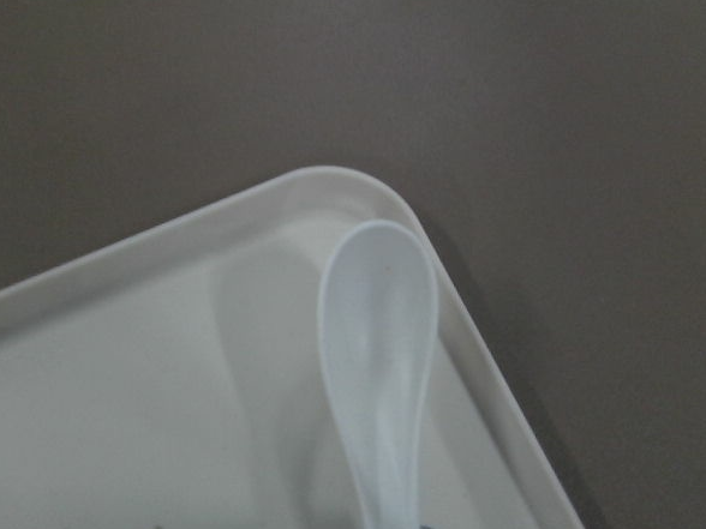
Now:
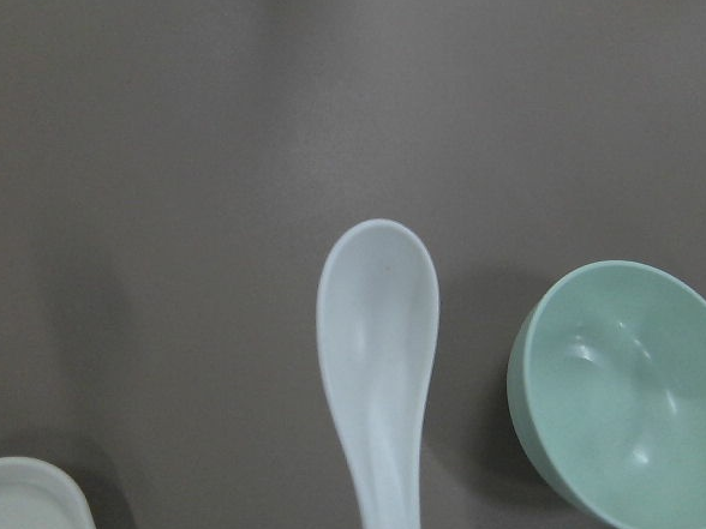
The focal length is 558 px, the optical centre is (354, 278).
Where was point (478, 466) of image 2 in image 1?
out of view
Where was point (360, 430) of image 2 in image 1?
moved
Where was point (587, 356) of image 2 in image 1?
out of view
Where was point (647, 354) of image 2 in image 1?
out of view
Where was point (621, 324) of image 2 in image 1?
out of view
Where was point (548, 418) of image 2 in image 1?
out of view
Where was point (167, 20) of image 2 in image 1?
out of view
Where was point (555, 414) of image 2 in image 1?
out of view
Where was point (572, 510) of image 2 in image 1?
out of view
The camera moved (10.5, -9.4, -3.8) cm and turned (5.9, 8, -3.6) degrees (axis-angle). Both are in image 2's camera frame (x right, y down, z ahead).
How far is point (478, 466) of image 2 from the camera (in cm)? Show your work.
In image 1: out of view, so can't triangulate
Estimated depth ~ 29.4 cm
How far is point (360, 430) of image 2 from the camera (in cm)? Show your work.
In image 1: it moved, so can't triangulate
Estimated depth ~ 16.0 cm
